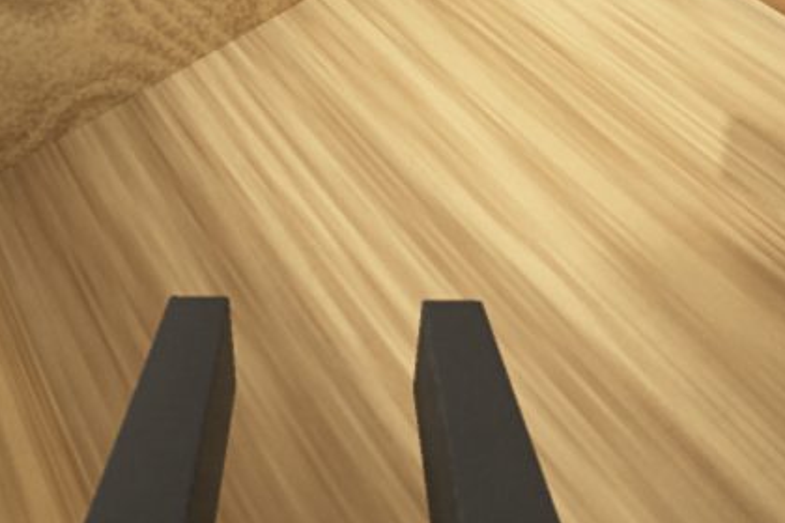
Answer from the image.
side-to-side offset of the bin located at (333, 178) from fingertips
Answer in cm. Use a full sentence. Answer: With respect to the gripper tips, the lateral displacement of the bin located at (333, 178) is 0.2 cm right.
fingers to the point at (748, 167) how far
Answer in cm. Use a full sentence. Answer: Measured at the fingertips, my distance to the point at (748, 167) is 14.0 cm.
How far to the left or right of where the gripper is pointing is the point at (455, 60) in cm? Use a full sentence. Answer: Taken left-right from the claw, the point at (455, 60) is located 4.7 cm right.
What's the forward offset of the bin located at (333, 178) from the fingertips along the tool axis in cm? Use a full sentence. Answer: Moving straight along its axis, the tool tip reaches the level of the bin located at (333, 178) after 12.3 cm.
In the approach direction, what's the distance between the fingertips and the point at (455, 60) in cm? Use a full sentence. Answer: Moving straight along its axis, the tool tip reaches the level of the point at (455, 60) after 16.4 cm.
